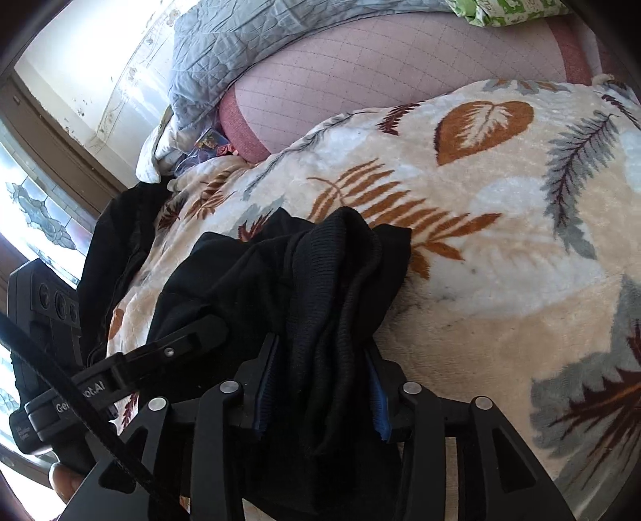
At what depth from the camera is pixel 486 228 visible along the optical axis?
127 millimetres

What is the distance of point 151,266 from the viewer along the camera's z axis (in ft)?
1.409

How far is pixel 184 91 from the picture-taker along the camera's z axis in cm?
35.0

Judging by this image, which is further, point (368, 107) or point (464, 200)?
point (368, 107)

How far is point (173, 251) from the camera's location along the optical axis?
36.7 cm

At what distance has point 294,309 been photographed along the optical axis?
113mm

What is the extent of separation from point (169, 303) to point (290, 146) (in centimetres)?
35.6

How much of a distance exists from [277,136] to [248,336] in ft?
1.370

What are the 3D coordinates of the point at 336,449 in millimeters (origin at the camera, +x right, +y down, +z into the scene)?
(8, 69, 81)

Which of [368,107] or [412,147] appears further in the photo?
[368,107]

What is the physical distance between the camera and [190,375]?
0.119m

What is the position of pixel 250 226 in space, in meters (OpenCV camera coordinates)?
(-0.080, -0.060, 0.286)

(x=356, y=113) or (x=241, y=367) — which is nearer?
(x=241, y=367)

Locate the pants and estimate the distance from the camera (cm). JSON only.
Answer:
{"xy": [247, 281], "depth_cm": 13.2}

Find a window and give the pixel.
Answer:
(35,207)

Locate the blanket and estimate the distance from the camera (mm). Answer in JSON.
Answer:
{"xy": [501, 241], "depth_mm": 118}

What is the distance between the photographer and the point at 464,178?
0.512 feet

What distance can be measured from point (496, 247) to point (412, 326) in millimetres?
70

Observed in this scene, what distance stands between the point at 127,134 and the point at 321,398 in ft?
4.244

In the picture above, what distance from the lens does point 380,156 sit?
22.0 cm
